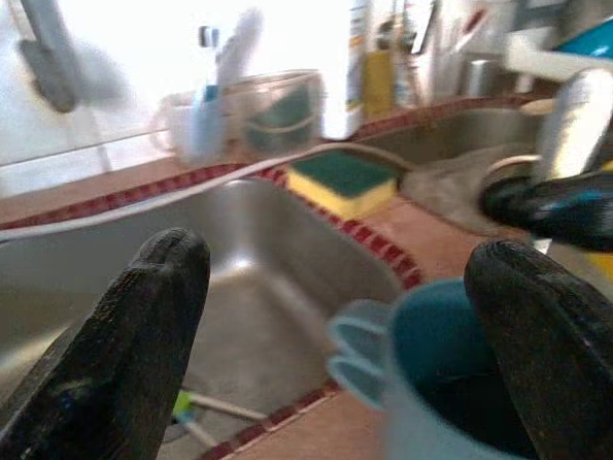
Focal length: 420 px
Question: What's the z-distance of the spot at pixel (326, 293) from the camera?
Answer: It's about 0.462 m away.

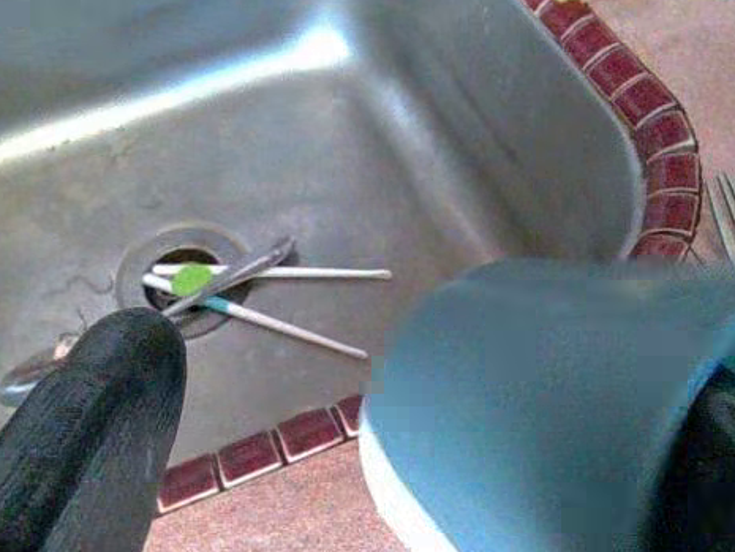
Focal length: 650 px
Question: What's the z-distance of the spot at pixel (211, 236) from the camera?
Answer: It's about 0.416 m away.

